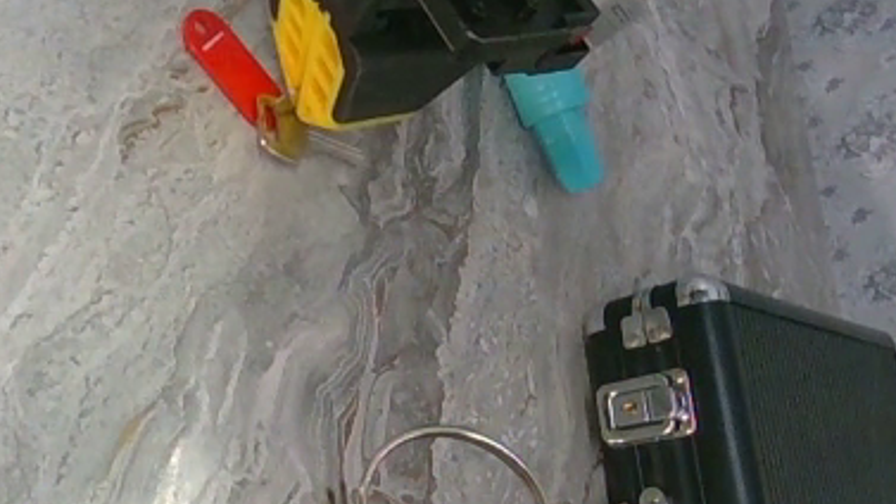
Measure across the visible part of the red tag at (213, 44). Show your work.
Real span: about 3.7 cm
Edges: (187, 13), (260, 101)
Span in pixels = sqrt((260 - 187)^2 + (101 - 13)^2) = 114 px
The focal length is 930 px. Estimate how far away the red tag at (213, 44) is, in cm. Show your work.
Distance from the camera = focal length * real span / span in pixels = 930 * 3.7 / 114 = 30.2 cm
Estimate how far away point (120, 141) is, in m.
0.28
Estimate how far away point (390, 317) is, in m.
0.34
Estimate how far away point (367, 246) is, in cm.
34.2
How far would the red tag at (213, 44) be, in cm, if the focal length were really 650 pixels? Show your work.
Distance from the camera = focal length * real span / span in pixels = 650 * 3.7 / 114 = 21.1 cm
